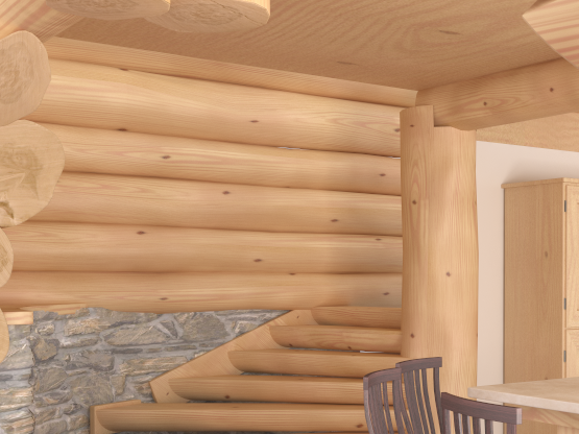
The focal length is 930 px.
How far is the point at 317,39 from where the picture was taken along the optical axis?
17.4 feet

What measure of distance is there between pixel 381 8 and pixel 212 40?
110cm

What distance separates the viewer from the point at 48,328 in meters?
6.16

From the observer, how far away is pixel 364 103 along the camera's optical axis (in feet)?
26.1

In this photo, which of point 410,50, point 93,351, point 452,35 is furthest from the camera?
point 93,351

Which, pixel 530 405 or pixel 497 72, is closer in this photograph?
pixel 530 405

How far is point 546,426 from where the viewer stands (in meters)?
6.63

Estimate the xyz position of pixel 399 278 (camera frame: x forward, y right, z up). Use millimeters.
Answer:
(8067, 960, -535)

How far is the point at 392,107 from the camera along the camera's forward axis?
812 centimetres

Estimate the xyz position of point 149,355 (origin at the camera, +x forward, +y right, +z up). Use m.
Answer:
(6.88, -1.04, -1.03)

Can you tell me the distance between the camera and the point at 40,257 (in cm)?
631

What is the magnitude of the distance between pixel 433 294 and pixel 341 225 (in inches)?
56.9

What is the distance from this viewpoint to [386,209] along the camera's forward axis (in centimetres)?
796

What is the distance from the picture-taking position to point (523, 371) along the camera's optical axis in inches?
270

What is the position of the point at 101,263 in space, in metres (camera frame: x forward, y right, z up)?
(6.58, -1.33, -0.33)

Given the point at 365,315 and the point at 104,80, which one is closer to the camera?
the point at 104,80

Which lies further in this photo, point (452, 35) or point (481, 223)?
point (481, 223)

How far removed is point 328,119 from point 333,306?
5.05 feet

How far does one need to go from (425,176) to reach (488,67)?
966mm

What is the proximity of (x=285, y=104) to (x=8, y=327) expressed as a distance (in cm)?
320

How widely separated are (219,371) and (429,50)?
119 inches

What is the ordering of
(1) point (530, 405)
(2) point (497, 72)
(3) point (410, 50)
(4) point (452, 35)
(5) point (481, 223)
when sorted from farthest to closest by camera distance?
(5) point (481, 223) > (2) point (497, 72) > (3) point (410, 50) > (4) point (452, 35) > (1) point (530, 405)

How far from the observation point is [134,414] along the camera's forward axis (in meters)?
6.43
